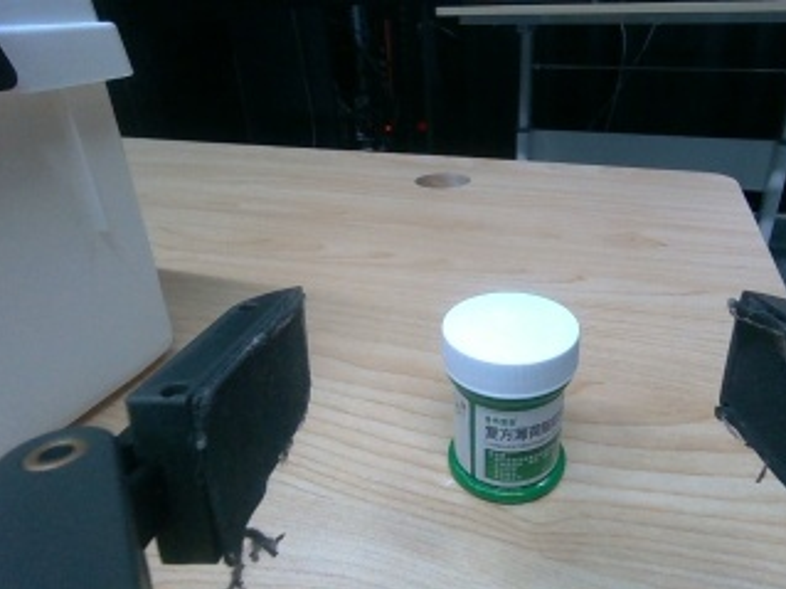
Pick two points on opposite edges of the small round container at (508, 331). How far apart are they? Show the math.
True size ≈ 6.5 cm
Edges: (510, 294), (510, 501)
Size in pixels = 501 - 294 = 207 px
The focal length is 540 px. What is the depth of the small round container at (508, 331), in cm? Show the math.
Distance from the camera = focal length · true size / size in pixels = 540 · 6.5 / 207 = 17.0 cm
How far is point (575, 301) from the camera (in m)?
0.282
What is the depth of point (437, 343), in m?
0.250
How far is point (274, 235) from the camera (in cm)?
36.9
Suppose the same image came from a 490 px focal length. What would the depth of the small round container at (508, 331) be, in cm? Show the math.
Distance from the camera = focal length · true size / size in pixels = 490 · 6.5 / 207 = 15.4 cm
